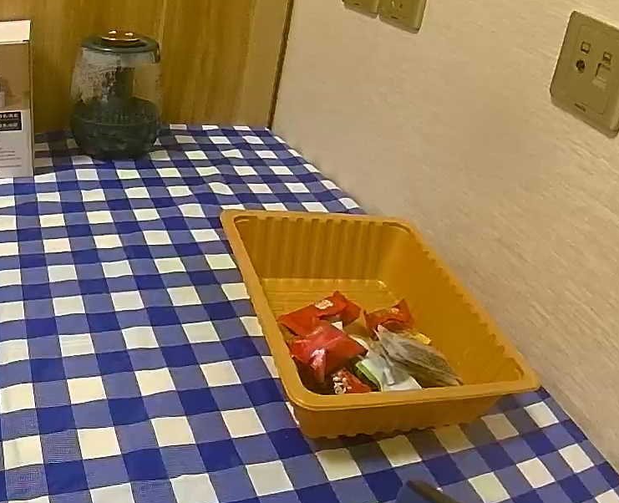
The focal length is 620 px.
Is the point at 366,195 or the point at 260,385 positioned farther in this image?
the point at 366,195

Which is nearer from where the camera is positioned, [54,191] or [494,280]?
[494,280]

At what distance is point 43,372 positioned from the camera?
0.454m

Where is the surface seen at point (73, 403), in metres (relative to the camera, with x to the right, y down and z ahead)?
(-0.177, 0.113, 0.435)

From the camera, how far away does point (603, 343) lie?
0.522 meters

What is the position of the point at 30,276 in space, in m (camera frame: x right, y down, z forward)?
(-0.269, 0.020, 0.561)

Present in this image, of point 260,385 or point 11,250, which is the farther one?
point 11,250

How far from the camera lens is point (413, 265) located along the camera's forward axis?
644 millimetres

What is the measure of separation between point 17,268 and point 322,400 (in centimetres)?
34.8

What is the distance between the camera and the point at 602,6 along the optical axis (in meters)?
0.489

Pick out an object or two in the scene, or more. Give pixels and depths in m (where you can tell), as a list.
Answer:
- glass jar (116, 96)
- orange tray (510, 383): 0.466 m
- wrapped snacks (364, 349): 0.512 m

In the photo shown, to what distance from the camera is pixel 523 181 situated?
602 millimetres

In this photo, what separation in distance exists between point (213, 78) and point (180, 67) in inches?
2.31

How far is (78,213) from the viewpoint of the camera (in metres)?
0.681

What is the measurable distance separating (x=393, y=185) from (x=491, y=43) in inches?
9.29

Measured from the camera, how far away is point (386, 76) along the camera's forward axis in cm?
77.8

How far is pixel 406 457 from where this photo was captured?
0.462 metres

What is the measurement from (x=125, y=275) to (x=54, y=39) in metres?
0.428
